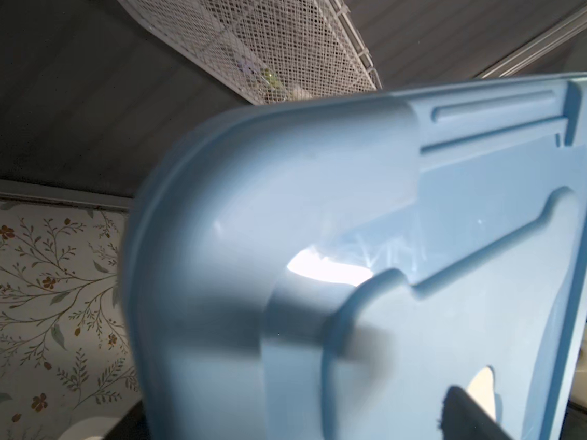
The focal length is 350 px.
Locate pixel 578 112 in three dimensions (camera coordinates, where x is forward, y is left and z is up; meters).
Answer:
(0.132, -0.112, 0.039)

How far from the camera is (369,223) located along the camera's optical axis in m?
0.086

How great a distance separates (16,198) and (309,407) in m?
0.535

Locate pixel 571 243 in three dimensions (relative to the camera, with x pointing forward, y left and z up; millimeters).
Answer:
(170, -140, -11)

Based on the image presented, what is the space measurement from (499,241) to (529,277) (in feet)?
0.113

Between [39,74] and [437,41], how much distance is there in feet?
1.991

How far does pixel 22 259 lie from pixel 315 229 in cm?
50.4

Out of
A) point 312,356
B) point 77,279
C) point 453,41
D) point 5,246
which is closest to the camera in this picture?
point 312,356

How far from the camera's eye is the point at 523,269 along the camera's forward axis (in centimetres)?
14.7

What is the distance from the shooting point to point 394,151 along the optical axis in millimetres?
83

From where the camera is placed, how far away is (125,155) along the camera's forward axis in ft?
1.816

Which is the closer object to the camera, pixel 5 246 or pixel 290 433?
pixel 290 433

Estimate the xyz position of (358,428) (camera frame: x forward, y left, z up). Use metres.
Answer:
(0.120, -0.022, -0.066)

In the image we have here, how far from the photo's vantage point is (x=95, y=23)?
1.150 feet

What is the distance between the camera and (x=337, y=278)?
8.9 centimetres

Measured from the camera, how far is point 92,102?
0.438m

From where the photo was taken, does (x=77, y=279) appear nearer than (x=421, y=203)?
No

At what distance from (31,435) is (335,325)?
44.1 centimetres

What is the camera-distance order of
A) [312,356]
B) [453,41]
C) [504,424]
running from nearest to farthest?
1. [312,356]
2. [504,424]
3. [453,41]

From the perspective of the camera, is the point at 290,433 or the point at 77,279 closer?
the point at 290,433

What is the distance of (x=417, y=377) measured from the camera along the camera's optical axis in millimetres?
120

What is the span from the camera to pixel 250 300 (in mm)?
73
